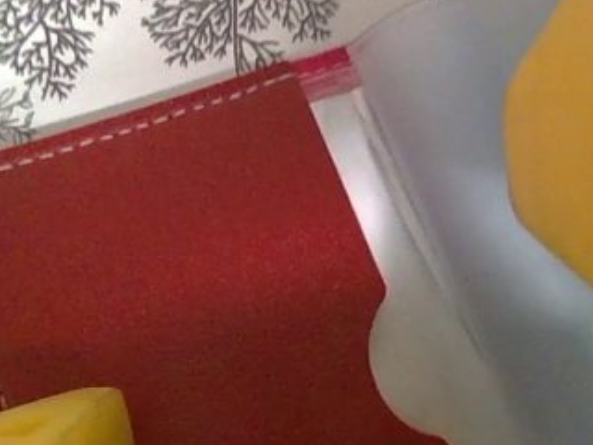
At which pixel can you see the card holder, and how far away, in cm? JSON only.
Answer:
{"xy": [158, 317], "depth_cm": 11.3}

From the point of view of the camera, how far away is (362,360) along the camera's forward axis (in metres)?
0.114

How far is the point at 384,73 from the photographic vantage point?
11.9 cm

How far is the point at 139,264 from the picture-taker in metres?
0.114

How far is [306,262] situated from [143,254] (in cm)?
2.5

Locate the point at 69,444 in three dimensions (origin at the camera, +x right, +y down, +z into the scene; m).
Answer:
(-0.024, 0.024, 0.084)

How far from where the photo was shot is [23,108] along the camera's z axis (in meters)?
0.120

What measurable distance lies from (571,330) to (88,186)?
0.079m

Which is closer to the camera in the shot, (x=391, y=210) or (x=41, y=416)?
(x=41, y=416)

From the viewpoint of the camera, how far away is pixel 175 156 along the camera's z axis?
11.6 cm

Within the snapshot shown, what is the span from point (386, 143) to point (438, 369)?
0.038 meters

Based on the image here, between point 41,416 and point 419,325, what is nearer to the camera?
point 41,416

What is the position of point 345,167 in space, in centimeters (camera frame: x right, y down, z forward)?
(0.8, -0.9, 12.0)

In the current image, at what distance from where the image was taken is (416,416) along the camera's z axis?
0.378 ft

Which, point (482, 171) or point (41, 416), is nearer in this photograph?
point (41, 416)

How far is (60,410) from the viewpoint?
90mm

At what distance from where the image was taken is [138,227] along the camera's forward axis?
0.376ft

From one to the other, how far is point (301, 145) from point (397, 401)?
43mm
